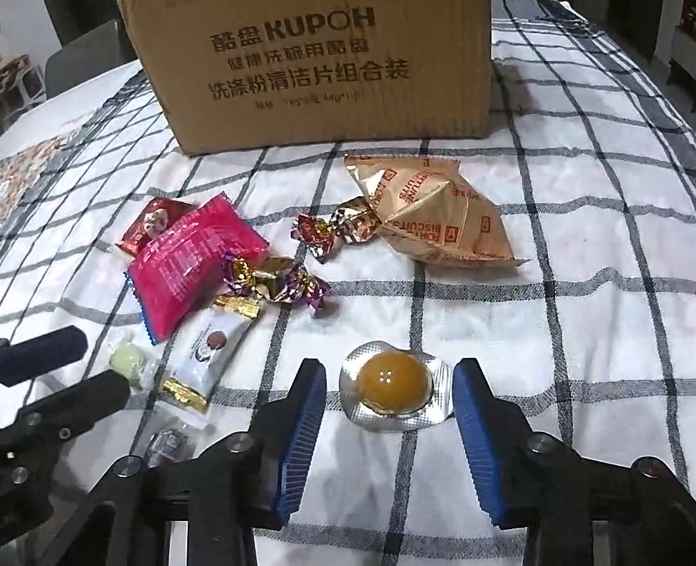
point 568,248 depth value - 16.7cm
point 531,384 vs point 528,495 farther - point 531,384
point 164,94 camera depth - 23.6cm
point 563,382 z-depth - 12.9cm
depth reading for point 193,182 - 26.6cm
